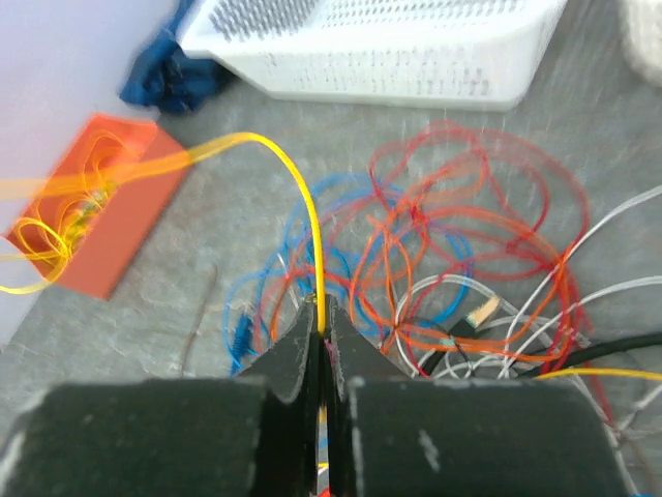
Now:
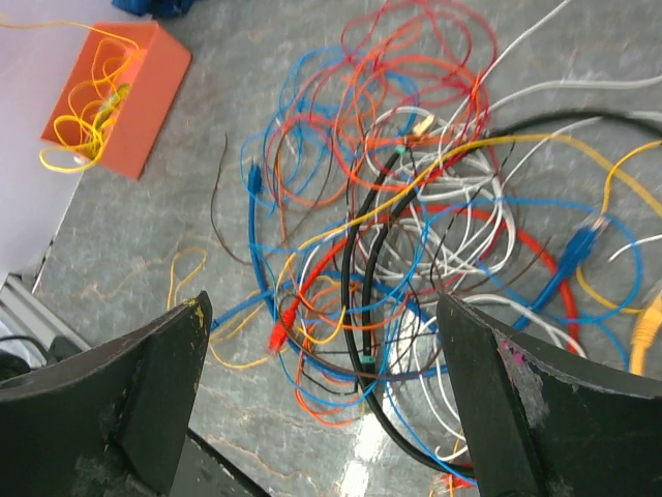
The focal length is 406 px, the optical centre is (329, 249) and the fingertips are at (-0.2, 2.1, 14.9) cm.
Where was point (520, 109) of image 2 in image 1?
[634, 309]
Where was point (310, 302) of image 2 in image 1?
out of view
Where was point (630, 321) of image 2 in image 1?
out of view
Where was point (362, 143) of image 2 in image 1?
[392, 316]
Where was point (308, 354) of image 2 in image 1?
out of view
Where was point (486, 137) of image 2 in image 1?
[585, 351]
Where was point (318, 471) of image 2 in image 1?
out of view
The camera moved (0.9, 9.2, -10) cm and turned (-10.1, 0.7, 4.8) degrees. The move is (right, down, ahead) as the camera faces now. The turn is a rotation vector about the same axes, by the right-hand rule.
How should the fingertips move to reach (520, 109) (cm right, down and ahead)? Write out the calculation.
Same point in image 1: (634, 309)
Lens distortion: small
Corrected for the turn = (634, 309) rotated by (10.1, -0.7, -4.8) degrees = (626, 212)
Parallax in x = 626 - 520 = 106 px
Pixels from centre = 626 - 329 = 297 px
Depth = (focal length * move right - pixels from centre * move ahead) / parallax = (406 * 0.9 - 297 * (-10)) / 106 = (365.4 - (-2970)) / 106 = 3335.4 / 106 = 31.5 cm
Right of the camera ≈ 15.0 cm
Down from the camera ≈ -11.0 cm
From the fingertips = (right, down, depth) - fingertips = (15.0, -11.0, 31.5) - (-0.2, 2.1, 14.9) = (15.2, -13.1, 16.6) cm
Between the fingers? no
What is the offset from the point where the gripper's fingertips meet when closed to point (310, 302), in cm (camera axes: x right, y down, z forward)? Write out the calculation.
Same point in image 1: out of view, so can't triangulate
Depth by eye ≈ 33.0 cm
Right of the camera = (x - centre x) * depth / focal length = (310 - 329) * 33.0 / 406 = -1.5 cm
Down from the camera = (y - centre y) * depth / focal length = (302 - 249) * 33.0 / 406 = 4.3 cm
From the fingertips = (right, down, depth) - fingertips = (-1.5, 4.3, 33.0) - (-0.2, 2.1, 14.9) = (-1.3, 2.2, 18.1) cm
Between the fingers? no
